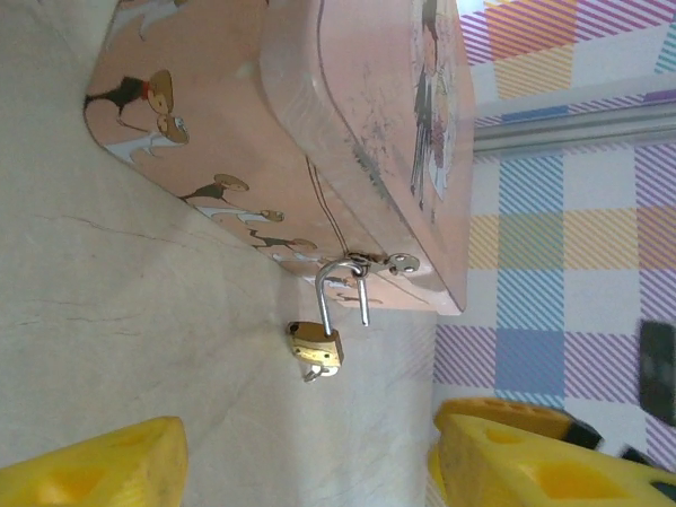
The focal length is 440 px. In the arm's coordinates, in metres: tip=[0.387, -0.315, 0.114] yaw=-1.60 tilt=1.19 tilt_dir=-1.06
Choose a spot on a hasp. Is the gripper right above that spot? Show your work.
Hasp: pixel (388, 265)
Where the gripper would land: (36, 399)
Error right in the image ≈ 0.117 m
Error up in the image ≈ 0.043 m
Image right, in the arm's axes = (cos(yaw), sin(yaw)) = (cos(-1.60), sin(-1.60)) = (-0.029, -1.000)
Image up, in the arm's axes = (-sin(yaw), cos(yaw)) = (1.000, -0.029)
Move = error right · image right + error up · image up = 0.117 · (-0.029, -1.000) + 0.043 · (1.000, -0.029) = (0.040, -0.118) m
Goal = tip + move = (0.387, -0.315) + (0.040, -0.118) = (0.427, -0.433) m
Distance to move = √(0.040² + (-0.118)²) = 0.125 m
Lined up (within 0.02 m)? 0.125 ≥ 0.02, so no
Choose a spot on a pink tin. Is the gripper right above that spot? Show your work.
Pink tin: pixel (326, 124)
Where the gripper would land: (36, 399)
Error right in the image ≈ 0.018 m
Error up in the image ≈ 0.075 m
Image right, in the arm's axes = (cos(yaw), sin(yaw)) = (cos(-1.60), sin(-1.60)) = (-0.029, -1.000)
Image up, in the arm's axes = (-sin(yaw), cos(yaw)) = (1.000, -0.029)
Move = error right · image right + error up · image up = 0.018 · (-0.029, -1.000) + 0.075 · (1.000, -0.029) = (0.074, -0.020) m
Goal = tip + move = (0.387, -0.315) + (0.074, -0.020) = (0.461, -0.335) m
Distance to move = √(0.074² + (-0.020)²) = 0.077 m
Lined up (within 0.02 m)? 0.077 ≥ 0.02, so no
